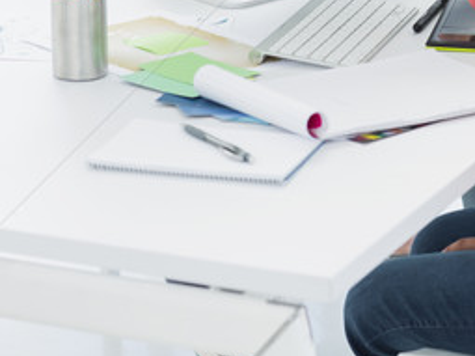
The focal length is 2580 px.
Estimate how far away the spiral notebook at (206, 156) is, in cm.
312.9
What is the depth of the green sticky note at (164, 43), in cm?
346.8
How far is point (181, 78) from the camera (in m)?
3.347
